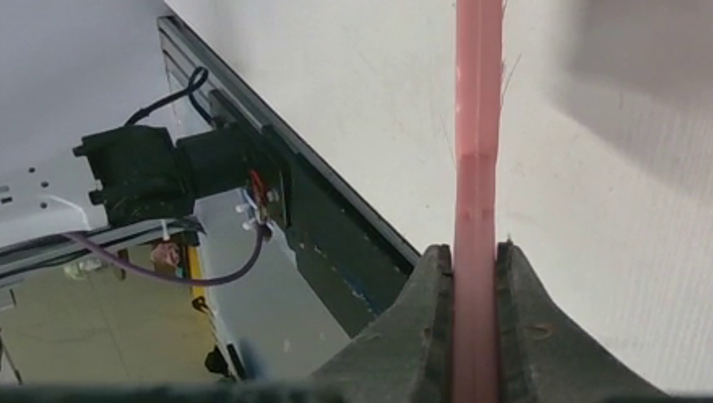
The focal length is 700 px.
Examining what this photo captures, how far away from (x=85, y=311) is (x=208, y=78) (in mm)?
3033

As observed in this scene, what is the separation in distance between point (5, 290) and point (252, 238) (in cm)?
38.3

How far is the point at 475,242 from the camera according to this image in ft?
0.409

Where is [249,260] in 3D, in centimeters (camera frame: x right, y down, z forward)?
(-12.1, 6.9, 86.5)

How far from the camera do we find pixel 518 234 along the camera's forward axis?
35.2 centimetres

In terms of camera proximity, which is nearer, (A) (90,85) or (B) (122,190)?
(B) (122,190)

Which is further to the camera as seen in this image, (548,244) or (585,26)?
(548,244)

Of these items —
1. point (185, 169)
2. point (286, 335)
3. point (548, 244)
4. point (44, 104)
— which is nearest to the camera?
point (548, 244)

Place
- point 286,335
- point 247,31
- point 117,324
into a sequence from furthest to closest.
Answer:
1. point 117,324
2. point 286,335
3. point 247,31

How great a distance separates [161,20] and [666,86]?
0.807 metres

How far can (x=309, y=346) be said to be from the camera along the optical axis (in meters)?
0.763

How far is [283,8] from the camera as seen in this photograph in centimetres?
55.3

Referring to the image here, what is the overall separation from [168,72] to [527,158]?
747 mm

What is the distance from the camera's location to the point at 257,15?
61.1 cm

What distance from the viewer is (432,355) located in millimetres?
88

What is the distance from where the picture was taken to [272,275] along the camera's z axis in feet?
2.675

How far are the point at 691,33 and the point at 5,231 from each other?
59.8cm

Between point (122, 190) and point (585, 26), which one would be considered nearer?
point (585, 26)

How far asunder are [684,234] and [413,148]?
0.668ft

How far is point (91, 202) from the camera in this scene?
66.1cm

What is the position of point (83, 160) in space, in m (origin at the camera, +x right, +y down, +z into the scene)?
(-0.236, -0.038, 0.671)

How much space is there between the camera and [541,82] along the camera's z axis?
303 millimetres

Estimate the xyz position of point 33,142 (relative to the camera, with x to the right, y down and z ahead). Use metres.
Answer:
(-0.400, -0.077, 0.968)
